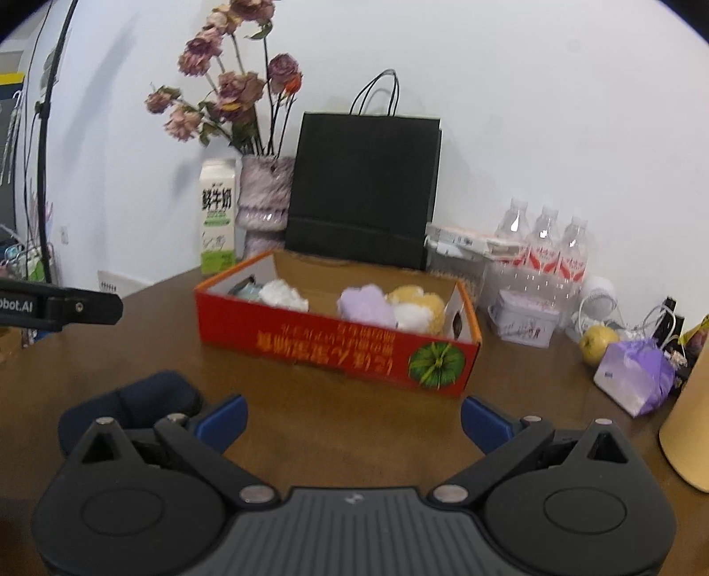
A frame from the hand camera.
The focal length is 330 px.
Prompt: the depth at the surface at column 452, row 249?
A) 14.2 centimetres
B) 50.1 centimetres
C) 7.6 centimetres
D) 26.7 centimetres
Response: B) 50.1 centimetres

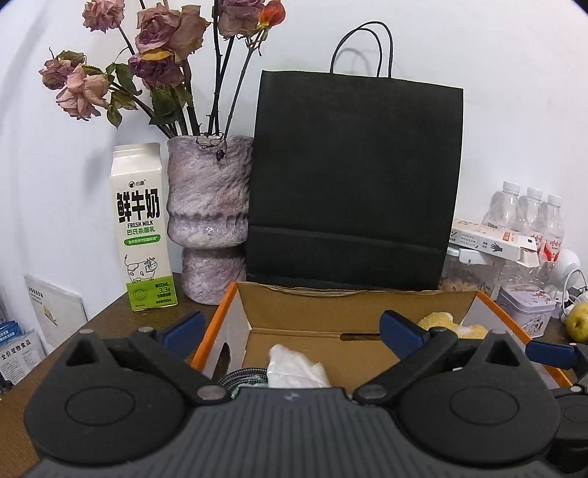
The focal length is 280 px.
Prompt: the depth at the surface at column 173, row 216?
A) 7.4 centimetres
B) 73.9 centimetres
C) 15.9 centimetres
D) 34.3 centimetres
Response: D) 34.3 centimetres

